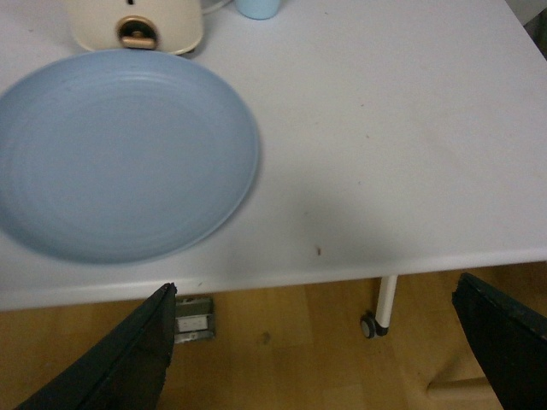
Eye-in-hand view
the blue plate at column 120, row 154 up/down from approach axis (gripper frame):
1.6 inches down.
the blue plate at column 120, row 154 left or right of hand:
Left.
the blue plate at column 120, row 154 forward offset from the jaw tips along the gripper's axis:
8.3 inches.
